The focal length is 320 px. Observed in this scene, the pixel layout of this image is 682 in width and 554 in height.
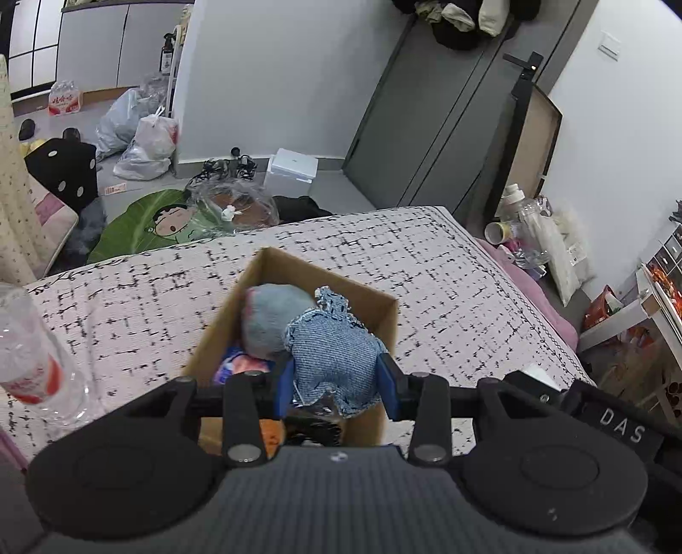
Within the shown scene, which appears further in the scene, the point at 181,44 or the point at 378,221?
the point at 181,44

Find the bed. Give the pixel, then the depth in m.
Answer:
(447, 272), 0.548 m

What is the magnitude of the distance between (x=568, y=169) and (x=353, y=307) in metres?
1.002

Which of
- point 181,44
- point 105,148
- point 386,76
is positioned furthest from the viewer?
point 386,76

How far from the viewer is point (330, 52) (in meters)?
1.109

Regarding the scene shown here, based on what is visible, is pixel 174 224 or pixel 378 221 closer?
pixel 378 221

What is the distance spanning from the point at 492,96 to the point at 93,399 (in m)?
1.392

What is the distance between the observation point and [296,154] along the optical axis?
1.373 meters

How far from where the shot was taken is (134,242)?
2.943 ft

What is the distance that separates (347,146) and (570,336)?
56.38 inches

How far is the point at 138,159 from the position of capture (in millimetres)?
1035

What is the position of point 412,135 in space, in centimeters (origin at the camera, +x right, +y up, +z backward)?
(34.3, 68.3, -131.1)

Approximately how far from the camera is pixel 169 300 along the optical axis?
0.334 m

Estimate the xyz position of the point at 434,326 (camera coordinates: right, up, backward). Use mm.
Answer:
(144, -62, -457)

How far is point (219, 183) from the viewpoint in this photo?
3.375ft

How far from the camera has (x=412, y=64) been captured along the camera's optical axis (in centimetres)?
118.9

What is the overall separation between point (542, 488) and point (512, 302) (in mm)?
596

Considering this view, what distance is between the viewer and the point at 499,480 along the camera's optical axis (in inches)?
1.85

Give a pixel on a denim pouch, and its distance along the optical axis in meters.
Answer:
(334, 353), 0.148 meters
